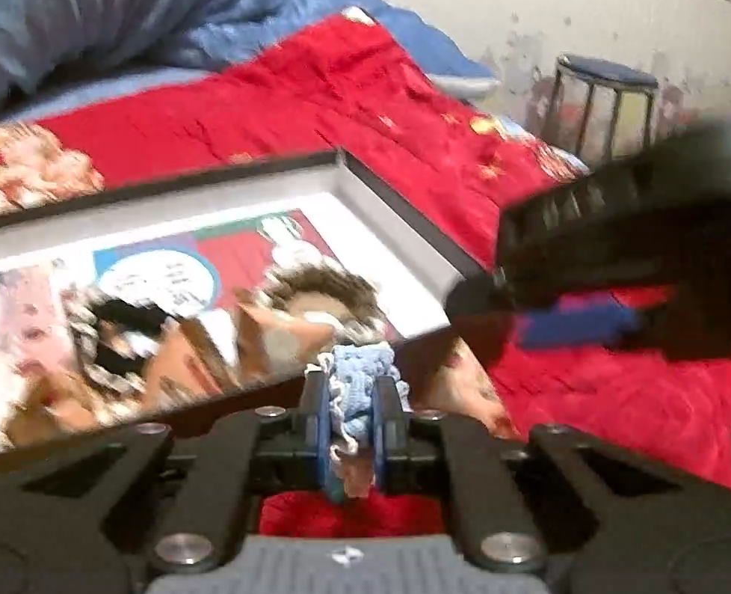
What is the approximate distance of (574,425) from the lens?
0.865 feet

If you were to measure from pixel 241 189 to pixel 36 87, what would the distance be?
0.494m

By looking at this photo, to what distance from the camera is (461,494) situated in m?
0.076

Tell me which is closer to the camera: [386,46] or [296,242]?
[296,242]

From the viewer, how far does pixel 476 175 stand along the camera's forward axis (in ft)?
1.651

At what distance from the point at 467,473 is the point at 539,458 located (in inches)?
0.59

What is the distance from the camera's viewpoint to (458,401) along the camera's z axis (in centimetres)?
23.8

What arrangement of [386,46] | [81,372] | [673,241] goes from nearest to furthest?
1. [673,241]
2. [81,372]
3. [386,46]

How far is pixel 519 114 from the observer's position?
5.296ft

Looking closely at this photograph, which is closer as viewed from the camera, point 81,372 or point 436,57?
point 81,372

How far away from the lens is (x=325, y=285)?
1.101 feet

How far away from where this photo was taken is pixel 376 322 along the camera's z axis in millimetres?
304

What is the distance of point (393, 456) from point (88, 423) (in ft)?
0.573

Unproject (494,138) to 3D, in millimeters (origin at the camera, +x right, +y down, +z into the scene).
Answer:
(134, -162, 550)

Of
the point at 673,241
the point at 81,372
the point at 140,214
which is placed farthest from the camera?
the point at 140,214

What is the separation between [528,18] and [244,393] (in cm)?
157.5

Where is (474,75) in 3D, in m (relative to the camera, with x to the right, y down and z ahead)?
(0.160, -0.318, 0.752)

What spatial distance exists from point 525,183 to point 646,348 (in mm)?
303

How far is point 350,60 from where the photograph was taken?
694mm

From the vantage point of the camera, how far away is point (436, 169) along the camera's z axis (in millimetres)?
509

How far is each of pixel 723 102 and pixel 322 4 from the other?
2154 millimetres

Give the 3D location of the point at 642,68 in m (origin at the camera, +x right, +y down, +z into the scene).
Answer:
(1.018, -0.809, 1.727)

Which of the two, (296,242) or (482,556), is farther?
(296,242)
